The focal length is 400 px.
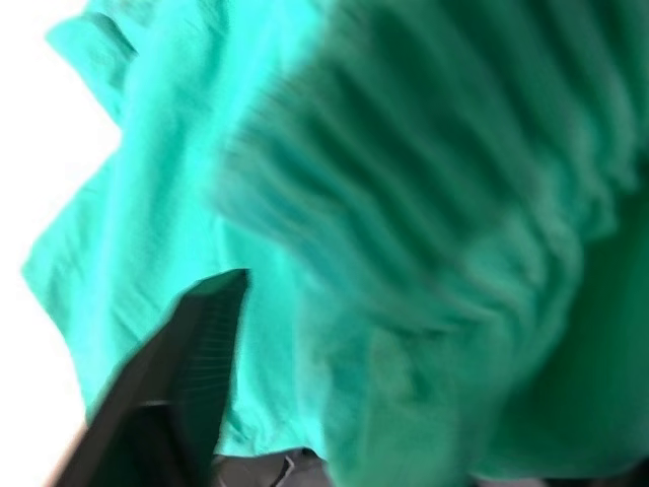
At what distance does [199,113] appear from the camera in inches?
5.82

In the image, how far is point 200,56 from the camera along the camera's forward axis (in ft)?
0.487

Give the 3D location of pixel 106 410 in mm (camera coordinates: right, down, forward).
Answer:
(-34, 26, 63)

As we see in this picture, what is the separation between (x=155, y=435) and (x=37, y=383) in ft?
0.706

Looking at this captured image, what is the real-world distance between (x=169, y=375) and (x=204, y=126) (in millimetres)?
106

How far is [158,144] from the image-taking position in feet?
0.504

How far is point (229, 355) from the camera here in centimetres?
8.6

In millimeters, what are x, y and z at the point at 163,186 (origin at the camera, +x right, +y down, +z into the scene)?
(-61, -22, 157)

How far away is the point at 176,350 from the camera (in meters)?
0.070

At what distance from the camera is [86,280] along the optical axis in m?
0.181

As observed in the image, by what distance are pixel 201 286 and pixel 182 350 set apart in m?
0.020

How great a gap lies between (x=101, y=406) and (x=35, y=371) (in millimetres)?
211

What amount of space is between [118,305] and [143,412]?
119 millimetres

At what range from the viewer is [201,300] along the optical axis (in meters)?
0.081

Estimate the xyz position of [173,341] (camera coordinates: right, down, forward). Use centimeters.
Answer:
(-2.6, 1.8, 7.2)

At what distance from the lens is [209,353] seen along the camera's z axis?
0.250 ft

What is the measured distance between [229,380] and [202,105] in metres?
0.103

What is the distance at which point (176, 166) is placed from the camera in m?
0.154
